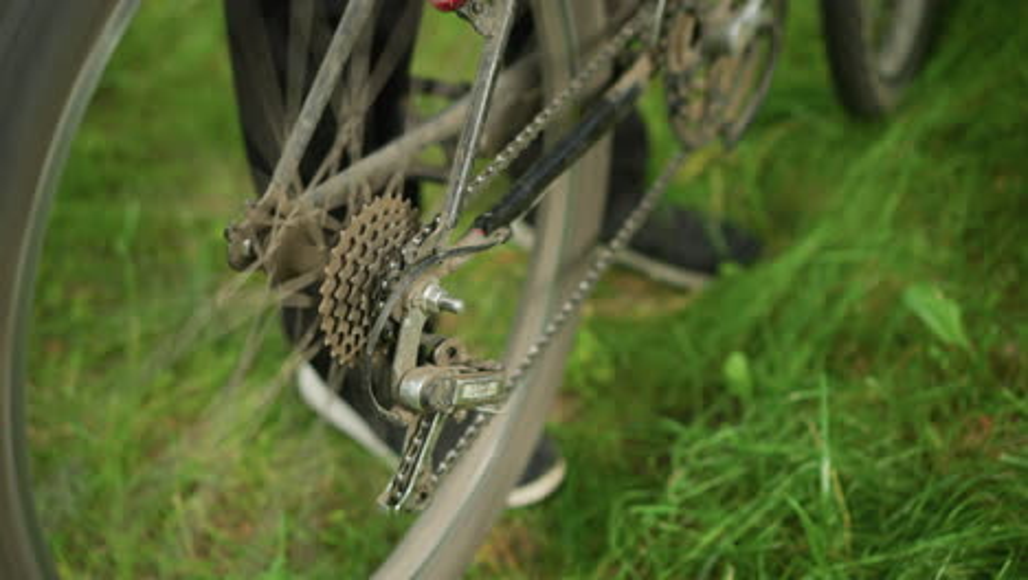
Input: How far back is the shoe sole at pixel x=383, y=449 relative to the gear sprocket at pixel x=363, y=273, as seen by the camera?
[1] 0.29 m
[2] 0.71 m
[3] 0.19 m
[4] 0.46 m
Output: [1]
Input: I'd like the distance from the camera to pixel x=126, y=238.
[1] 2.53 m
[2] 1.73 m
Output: [2]
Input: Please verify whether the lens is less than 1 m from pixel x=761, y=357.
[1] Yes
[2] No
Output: [2]
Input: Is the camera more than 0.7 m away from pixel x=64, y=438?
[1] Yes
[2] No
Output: [1]
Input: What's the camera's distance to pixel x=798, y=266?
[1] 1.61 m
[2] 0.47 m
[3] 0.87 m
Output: [1]
